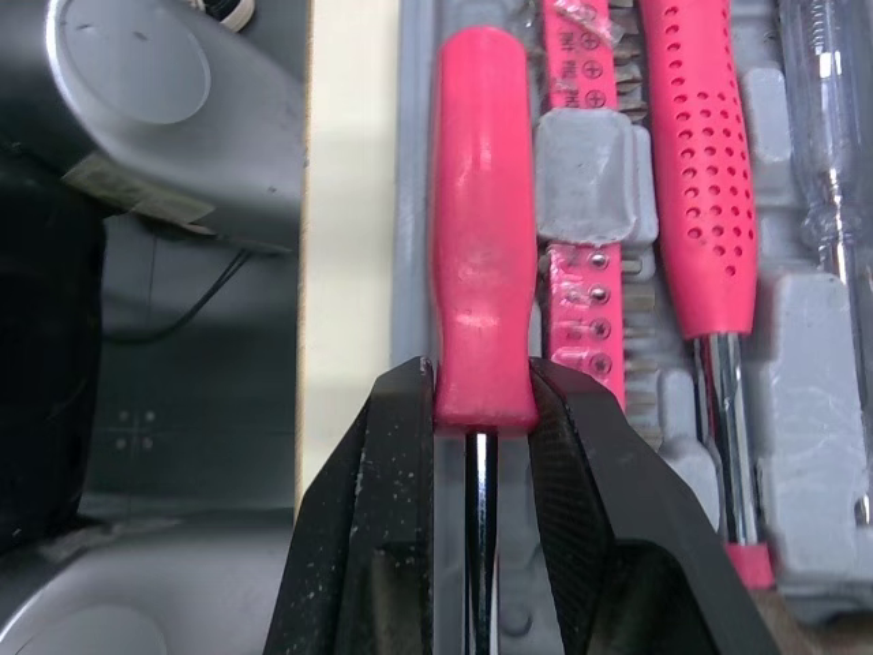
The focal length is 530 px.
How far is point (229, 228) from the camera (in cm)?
26.9
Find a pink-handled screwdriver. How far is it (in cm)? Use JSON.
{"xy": [480, 246], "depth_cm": 9.9}
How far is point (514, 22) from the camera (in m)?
0.138
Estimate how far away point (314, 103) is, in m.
0.146
